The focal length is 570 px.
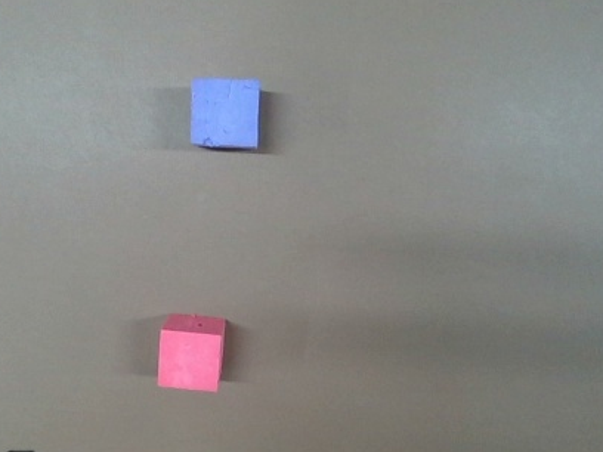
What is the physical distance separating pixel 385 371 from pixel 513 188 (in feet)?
0.758

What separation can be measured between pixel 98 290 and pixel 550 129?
1.611 ft

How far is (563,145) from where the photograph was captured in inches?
24.03

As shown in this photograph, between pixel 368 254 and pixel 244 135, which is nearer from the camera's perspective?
pixel 244 135

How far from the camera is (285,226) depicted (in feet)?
1.956

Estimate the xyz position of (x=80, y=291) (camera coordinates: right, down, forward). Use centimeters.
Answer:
(-23.5, 6.9, 58.5)

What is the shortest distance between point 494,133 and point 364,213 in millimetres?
151

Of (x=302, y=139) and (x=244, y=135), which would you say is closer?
(x=244, y=135)

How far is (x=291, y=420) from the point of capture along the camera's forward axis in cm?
61.7

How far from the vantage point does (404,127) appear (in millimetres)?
596

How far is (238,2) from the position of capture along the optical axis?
0.572m

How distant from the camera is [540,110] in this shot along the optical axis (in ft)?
1.985

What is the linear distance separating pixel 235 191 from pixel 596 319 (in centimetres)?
40.4

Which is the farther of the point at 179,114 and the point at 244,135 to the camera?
the point at 179,114

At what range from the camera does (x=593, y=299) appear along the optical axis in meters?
0.629

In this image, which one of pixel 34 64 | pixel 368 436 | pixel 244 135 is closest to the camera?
pixel 244 135

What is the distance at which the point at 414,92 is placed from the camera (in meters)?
0.594

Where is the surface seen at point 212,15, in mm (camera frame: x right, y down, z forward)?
(-88, -205, 571)

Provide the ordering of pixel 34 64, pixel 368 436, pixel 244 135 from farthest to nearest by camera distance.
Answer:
1. pixel 368 436
2. pixel 34 64
3. pixel 244 135

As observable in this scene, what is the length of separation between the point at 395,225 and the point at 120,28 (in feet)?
1.111

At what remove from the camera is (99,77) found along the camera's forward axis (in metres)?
0.567

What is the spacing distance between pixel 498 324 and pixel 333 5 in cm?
36.8

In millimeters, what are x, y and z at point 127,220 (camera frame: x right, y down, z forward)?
(-180, -6, 583)
